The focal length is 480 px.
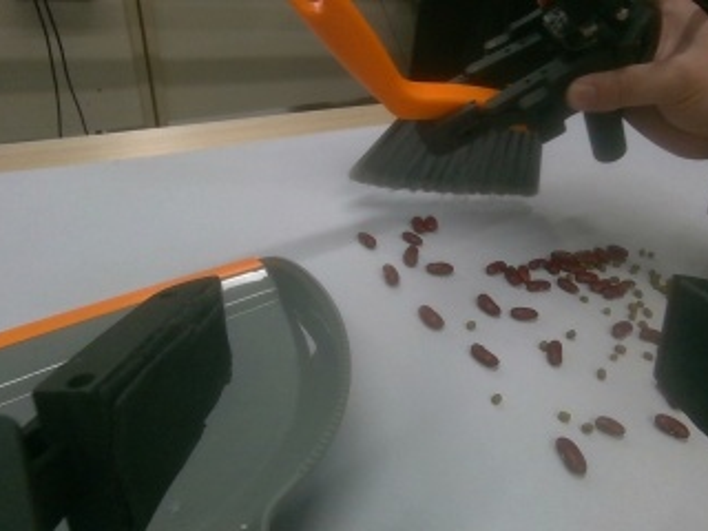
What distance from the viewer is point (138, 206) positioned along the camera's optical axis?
31.6 centimetres

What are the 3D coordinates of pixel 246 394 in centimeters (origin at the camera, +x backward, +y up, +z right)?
(-20.6, -5.5, -4.5)

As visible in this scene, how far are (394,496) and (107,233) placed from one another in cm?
22.1

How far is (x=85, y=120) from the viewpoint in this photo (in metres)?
1.30

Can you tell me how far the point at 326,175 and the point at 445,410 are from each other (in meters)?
0.22

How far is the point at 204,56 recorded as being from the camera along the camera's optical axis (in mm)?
1400

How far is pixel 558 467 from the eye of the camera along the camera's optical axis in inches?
7.44

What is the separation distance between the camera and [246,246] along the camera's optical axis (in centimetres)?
29.2

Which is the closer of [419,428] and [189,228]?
[419,428]

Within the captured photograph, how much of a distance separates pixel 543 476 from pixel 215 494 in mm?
125

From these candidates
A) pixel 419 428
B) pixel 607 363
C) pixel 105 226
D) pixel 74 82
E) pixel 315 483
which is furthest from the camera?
pixel 74 82

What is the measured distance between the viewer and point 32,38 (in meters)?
1.13

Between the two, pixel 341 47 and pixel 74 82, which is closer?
pixel 341 47

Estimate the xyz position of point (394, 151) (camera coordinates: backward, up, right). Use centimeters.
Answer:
(-34.2, 8.1, 3.0)

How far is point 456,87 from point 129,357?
26.9cm

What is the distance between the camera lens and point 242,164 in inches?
14.68

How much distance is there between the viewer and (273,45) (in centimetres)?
147.1

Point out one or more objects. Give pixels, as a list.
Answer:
- brush (445, 155)
